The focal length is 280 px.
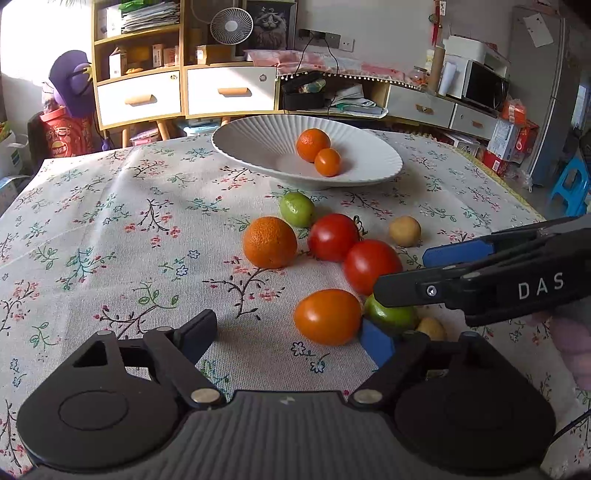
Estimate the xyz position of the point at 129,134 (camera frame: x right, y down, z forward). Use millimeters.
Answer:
(-666, -500, 952)

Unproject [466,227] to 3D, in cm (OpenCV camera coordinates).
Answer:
(18.5, -2.6, 23.9)

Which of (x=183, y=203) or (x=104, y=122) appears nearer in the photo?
(x=183, y=203)

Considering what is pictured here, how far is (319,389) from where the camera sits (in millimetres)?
127

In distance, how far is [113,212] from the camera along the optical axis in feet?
0.704

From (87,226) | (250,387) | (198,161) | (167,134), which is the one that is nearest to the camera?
(250,387)

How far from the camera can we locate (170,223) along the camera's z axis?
20.8 centimetres

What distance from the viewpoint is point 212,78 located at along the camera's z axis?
0.862 meters

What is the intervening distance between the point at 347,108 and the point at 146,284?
1.148 m

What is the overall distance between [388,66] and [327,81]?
1.620ft

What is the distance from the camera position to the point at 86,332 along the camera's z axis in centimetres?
13.3

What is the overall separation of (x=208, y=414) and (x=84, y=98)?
1287 mm

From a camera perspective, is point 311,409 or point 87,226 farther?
point 87,226

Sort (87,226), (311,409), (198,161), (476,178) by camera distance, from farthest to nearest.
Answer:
(476,178) > (198,161) > (87,226) > (311,409)

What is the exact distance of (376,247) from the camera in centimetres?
16.4

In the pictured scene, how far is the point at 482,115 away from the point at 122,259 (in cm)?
185.0

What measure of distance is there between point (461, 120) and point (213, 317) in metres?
1.676

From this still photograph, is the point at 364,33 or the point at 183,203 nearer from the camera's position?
the point at 183,203

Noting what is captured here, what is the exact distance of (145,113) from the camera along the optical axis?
2.882 ft

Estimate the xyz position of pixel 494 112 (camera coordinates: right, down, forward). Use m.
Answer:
(1.294, -0.881, 1.182)

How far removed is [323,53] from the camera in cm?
100.1

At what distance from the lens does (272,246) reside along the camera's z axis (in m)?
0.169

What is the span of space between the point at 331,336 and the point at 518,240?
140 mm
